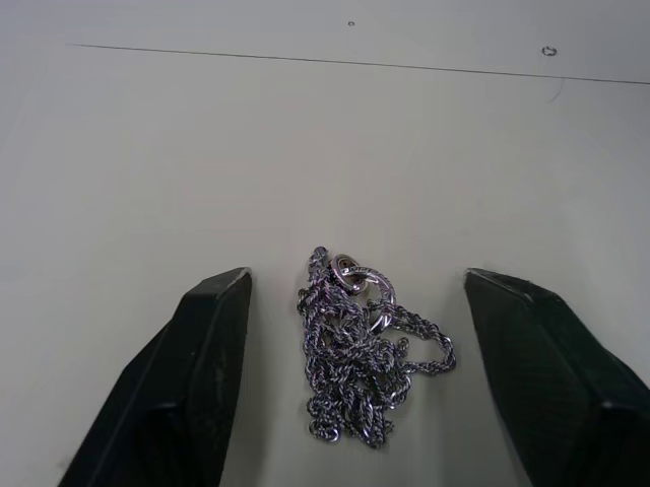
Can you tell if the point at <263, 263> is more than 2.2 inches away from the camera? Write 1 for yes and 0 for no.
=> 1
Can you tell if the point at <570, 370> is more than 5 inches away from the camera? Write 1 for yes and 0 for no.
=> 0
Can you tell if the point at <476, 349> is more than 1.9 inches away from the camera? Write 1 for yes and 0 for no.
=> 1
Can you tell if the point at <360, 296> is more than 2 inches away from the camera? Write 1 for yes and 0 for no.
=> 1
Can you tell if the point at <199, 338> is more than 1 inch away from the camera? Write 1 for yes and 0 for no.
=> 1
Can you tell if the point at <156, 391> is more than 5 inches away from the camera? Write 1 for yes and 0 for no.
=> 0
